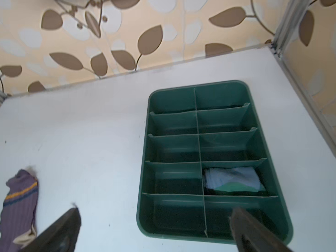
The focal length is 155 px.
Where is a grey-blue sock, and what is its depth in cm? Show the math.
Location: (232, 180)
Endpoints: (234, 167), (234, 191)
Apparent span = 191 − 167 = 24 px
Real span ≈ 4.3 cm
Distance from the camera = focal length × real span ÷ apparent span = 155 × 4.3 ÷ 24 = 27.8 cm
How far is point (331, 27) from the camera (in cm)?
36.8
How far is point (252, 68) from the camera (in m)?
0.479
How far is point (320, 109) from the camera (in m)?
0.421
